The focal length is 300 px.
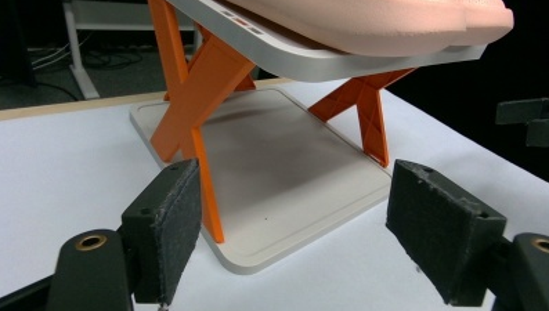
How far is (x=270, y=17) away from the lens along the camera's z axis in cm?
15.7

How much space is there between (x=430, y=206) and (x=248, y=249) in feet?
0.600

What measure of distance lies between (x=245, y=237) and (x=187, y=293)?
6.2cm

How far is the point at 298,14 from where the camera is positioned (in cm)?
14.3

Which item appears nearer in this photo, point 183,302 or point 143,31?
point 183,302

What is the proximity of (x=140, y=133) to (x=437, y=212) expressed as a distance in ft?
1.066

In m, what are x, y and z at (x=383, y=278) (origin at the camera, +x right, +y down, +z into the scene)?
(0.095, 0.107, 0.259)

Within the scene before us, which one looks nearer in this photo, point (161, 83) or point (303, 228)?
point (303, 228)

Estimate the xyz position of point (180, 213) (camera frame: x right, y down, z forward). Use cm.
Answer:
(-2.5, 1.5, 7.9)

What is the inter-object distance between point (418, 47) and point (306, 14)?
0.176 ft

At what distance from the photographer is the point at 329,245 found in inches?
10.85

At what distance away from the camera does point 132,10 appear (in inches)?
69.20

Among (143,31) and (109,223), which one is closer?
(109,223)

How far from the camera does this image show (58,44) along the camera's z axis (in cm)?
186.9

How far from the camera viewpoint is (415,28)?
0.413 feet

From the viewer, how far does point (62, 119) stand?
0.333m

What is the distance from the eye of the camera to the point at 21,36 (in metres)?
1.197

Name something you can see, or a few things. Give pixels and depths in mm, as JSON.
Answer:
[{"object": "slippers", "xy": [363, 14], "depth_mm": 127}]
